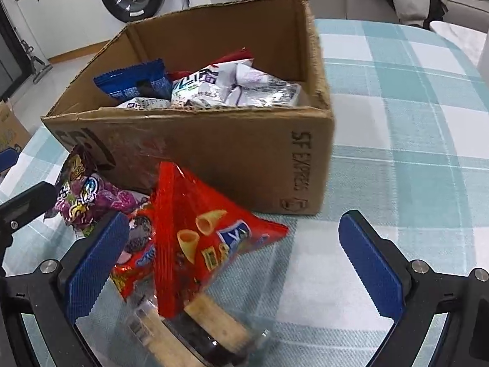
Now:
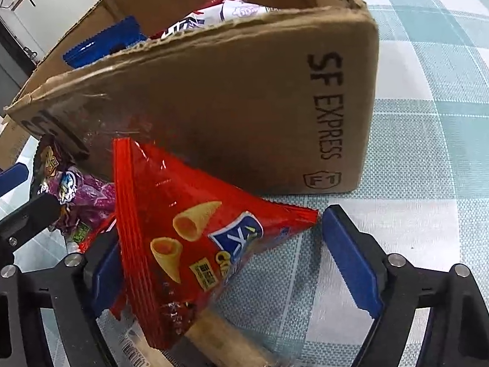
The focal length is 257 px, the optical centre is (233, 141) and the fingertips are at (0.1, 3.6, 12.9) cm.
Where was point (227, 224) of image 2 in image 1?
[229, 226]
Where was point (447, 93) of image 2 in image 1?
[404, 143]
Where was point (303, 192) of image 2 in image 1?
[279, 212]
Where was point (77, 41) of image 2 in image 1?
[107, 68]
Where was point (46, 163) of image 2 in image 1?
[72, 168]
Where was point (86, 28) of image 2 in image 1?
[111, 54]
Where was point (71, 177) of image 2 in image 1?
[93, 182]
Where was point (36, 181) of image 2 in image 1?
[60, 182]
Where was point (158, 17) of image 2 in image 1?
[177, 58]
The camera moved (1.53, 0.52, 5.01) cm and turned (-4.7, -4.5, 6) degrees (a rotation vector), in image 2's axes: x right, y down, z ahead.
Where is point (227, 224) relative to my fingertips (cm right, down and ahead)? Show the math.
Same point in image 1: (229, 226)
Lens distortion: small
Without the rotation = (229, 226) rotated by (4.7, 4.5, -6) degrees = (257, 202)
Shift in x = 257 − 227 = 30 px
Pixels from centre = 257 − 233 = 24 px
Depth = (focal length × move right − pixels from centre × move ahead) ÷ shift = (257 × 1.53 − 24 × 5.01) ÷ 30 = (393.21 − 120.24) ÷ 30 = 272.97 ÷ 30 = 9.1 cm
Right of the camera = (x − centre x) × depth ÷ focal length = (227 − 233) × 9.1 ÷ 257 = -0.2 cm
Down from the camera = (y − centre y) × depth ÷ focal length = (224 − 141) × 9.1 ÷ 257 = 2.9 cm
Offset = (right, down, depth) − fingertips = (-0.2, 2.9, 9.1) − (0.1, 3.6, 12.9) = (-0.3, -0.7, -3.8) cm
Between the fingers? maybe
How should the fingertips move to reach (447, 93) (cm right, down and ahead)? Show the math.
Same point in image 1: (404, 143)
Lens distortion: too large to triangulate
Depth ≈ 14.2 cm
Right of the camera ≈ 16.2 cm
Down from the camera ≈ -3.7 cm
Offset = (right, down, depth) − fingertips = (16.2, -3.7, 14.2) − (0.1, 3.6, 12.9) = (16.1, -7.3, 1.3) cm
Between the fingers? no
